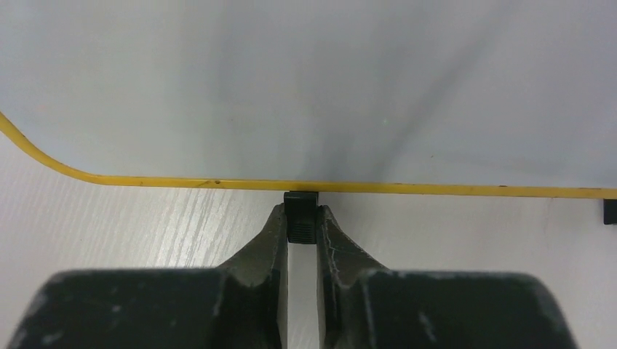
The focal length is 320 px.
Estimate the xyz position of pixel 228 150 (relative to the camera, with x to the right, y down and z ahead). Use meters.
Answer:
(-0.041, -0.013, 0.163)

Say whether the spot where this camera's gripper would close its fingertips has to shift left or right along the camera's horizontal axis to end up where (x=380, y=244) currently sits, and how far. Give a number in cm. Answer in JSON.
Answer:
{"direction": "right", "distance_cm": 3.8}

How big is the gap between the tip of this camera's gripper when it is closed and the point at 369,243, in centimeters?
3.9

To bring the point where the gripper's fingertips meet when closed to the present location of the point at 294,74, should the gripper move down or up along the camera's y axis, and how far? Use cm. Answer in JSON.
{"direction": "up", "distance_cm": 6.9}

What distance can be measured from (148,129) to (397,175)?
131 mm

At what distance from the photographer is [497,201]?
0.521ft

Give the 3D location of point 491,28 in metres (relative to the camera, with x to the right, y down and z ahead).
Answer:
(0.095, -0.076, 0.161)

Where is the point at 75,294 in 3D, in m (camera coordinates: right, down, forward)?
(-0.024, 0.013, 0.033)

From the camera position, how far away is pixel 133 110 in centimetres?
16.3

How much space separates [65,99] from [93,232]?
0.071m

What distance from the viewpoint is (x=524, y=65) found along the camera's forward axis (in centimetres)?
16.2

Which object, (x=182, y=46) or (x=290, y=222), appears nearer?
(x=290, y=222)

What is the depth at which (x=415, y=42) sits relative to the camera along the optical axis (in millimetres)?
161

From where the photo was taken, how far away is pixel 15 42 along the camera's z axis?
162mm

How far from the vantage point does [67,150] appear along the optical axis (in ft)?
0.534

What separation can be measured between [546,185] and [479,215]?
3.8 cm

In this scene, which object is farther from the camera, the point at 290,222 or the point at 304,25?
the point at 304,25

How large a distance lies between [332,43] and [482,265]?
136 millimetres

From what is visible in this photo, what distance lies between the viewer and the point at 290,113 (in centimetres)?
16.4

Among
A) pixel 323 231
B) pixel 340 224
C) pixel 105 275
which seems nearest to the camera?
pixel 105 275

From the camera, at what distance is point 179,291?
0.107ft

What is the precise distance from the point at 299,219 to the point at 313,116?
64mm

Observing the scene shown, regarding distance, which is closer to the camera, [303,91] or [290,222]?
[290,222]

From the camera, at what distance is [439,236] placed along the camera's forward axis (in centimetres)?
15.8

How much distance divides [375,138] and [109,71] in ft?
0.468

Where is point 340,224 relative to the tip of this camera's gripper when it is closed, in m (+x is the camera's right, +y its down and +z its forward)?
(0.018, 0.008, 0.009)

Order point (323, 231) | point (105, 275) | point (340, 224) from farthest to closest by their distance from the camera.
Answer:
1. point (340, 224)
2. point (323, 231)
3. point (105, 275)
